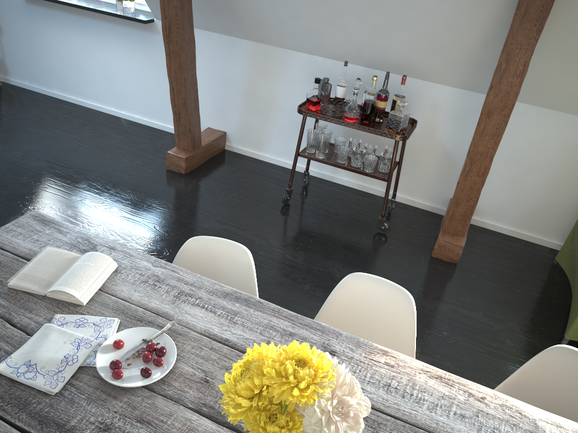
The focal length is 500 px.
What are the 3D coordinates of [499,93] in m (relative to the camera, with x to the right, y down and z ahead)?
(1.12, -0.65, 2.67)

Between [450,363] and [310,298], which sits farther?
[310,298]

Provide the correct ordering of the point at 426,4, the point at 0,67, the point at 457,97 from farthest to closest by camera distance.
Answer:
1. the point at 0,67
2. the point at 457,97
3. the point at 426,4

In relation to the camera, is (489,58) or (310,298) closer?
(310,298)

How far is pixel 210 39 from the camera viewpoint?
397 centimetres

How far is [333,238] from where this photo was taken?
3369mm

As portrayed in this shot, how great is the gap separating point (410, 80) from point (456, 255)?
1247mm

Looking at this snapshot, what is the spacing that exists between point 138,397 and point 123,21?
378 centimetres

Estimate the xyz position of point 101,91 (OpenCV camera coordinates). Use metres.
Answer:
(-1.74, -1.17, 4.65)

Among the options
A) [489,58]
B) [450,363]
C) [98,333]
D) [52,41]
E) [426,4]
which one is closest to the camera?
[98,333]

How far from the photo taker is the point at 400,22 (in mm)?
3025

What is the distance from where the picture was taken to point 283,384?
91cm

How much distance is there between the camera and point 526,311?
295 cm

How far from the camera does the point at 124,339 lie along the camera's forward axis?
1369 mm

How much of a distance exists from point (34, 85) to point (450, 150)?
159 inches

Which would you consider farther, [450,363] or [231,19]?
[231,19]

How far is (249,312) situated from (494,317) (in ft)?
6.16

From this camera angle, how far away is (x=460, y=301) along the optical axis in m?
2.96

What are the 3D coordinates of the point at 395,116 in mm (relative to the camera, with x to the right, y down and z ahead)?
(664, -618, 3106)

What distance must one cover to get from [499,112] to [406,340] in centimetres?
161

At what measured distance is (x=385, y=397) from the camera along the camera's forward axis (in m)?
1.33

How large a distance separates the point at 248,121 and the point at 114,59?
1380 millimetres

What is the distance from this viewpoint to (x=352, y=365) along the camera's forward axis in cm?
141
